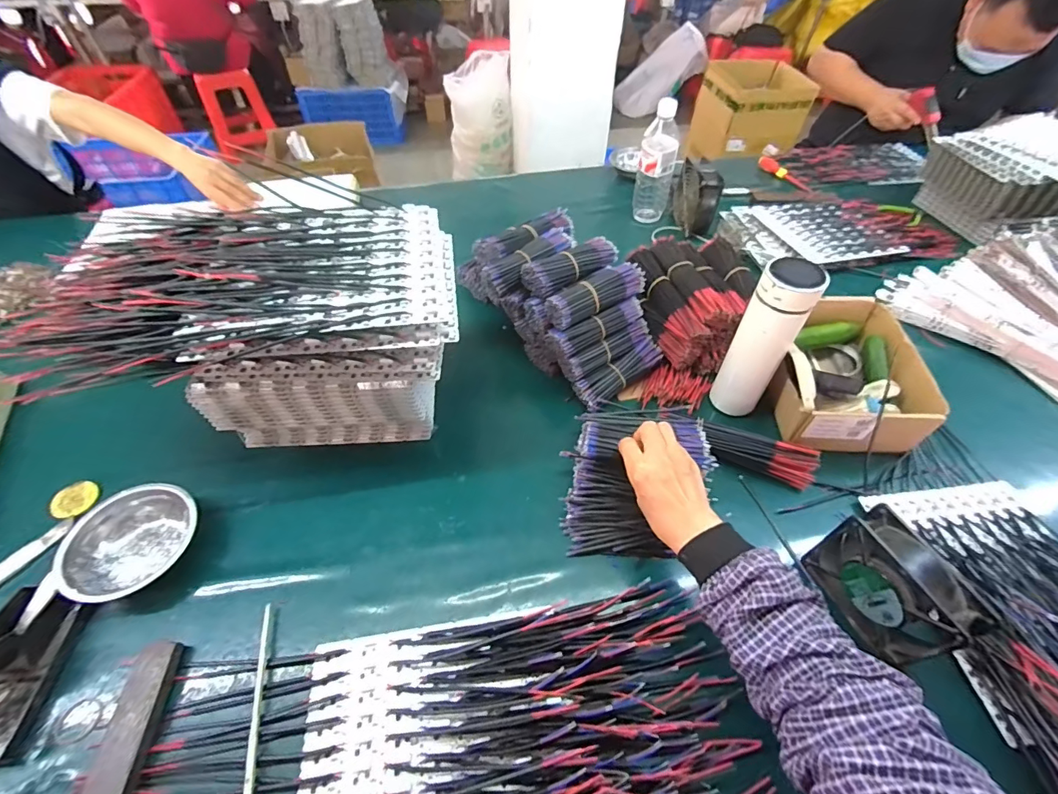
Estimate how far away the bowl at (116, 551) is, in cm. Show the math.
Opposite edges: (57, 590), (194, 499)
Physical size parallel to the image plane ≈ 18.4 cm
Size in the image = √((194 − 57)² + (590 − 499)²) = 164 px
Focal length ≈ 450 px
Distance from the camera = focal length × physical size ÷ size in the image = 450 × 18.4 ÷ 164 = 50.5 cm
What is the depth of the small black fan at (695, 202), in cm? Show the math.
Opposite edges: (707, 163), (685, 236)
Physical size parallel to the image plane ≈ 15.7 cm
Size in the image = √((707 − 685)² + (236 − 163)²) = 76 px
Distance from the camera = focal length × physical size ÷ size in the image = 450 × 15.7 ÷ 76 = 93.0 cm
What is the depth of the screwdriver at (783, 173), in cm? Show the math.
Opposite edges: (757, 162), (812, 190)
Physical size parallel to the image plane ≈ 14.9 cm
Size in the image = √((812 − 757)² + (190 − 162)²) = 62 px
Distance from the camera = focal length × physical size ÷ size in the image = 450 × 14.9 ÷ 62 = 108.1 cm
